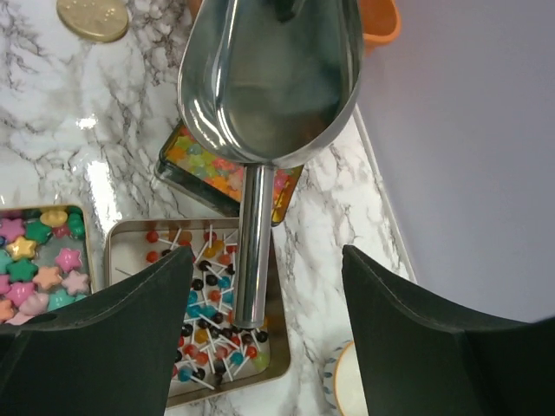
- Which is nearer to the fingertips of the gripper, the white bowl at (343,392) or the shiny metal scoop?
= shiny metal scoop
